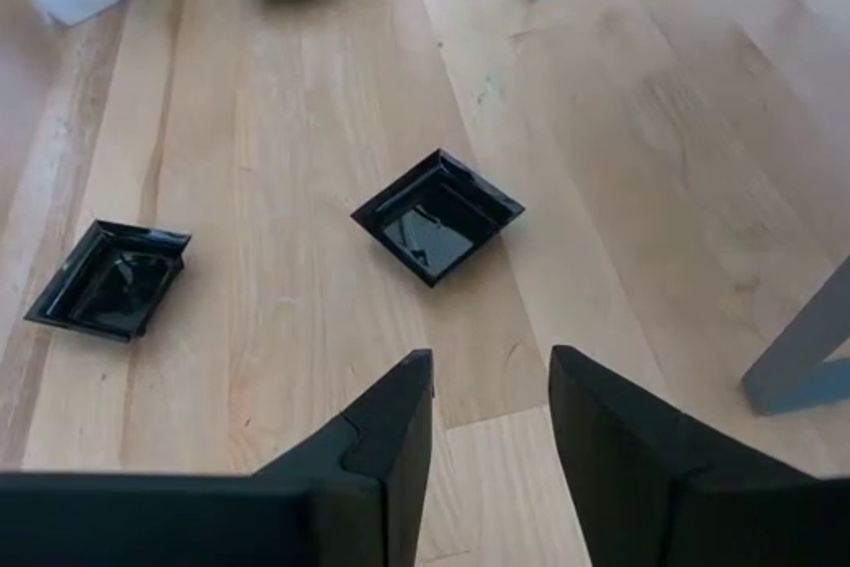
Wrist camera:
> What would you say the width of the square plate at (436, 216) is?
61 mm
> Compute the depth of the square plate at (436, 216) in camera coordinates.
273 mm
